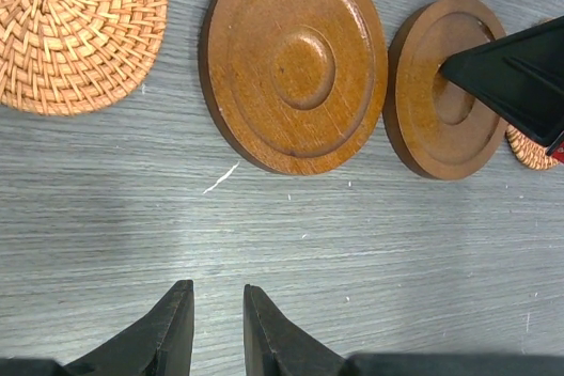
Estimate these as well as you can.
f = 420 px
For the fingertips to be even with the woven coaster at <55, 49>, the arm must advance 3 in.
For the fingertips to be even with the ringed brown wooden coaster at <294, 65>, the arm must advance 5 in.
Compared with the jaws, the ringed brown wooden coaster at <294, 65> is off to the right.
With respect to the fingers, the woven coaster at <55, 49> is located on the left.
